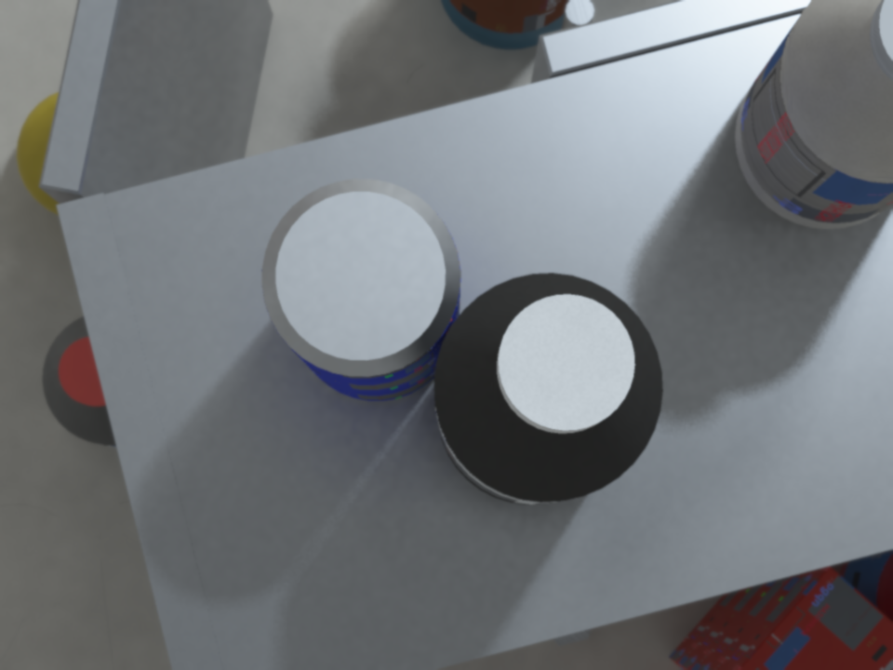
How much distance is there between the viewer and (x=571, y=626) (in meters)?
0.72

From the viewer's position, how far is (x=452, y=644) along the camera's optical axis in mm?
719

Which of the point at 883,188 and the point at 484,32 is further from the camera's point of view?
the point at 484,32

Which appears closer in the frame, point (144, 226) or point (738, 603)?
point (144, 226)

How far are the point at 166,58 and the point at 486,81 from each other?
0.33m

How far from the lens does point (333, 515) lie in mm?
722

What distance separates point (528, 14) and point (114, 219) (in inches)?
15.47

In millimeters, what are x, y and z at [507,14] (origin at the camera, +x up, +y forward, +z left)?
(153, 1074, -29)

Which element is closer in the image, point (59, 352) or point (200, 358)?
point (200, 358)

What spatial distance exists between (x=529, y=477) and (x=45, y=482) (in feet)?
2.00

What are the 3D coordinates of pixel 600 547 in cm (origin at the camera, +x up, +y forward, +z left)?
(-6.8, 72.1, -4.9)

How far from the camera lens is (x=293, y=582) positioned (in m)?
0.72

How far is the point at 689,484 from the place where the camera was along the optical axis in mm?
723

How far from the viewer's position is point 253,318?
0.73 metres

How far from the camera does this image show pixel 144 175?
0.85 metres

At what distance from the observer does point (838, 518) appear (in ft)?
2.37

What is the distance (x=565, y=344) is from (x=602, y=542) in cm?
23.7
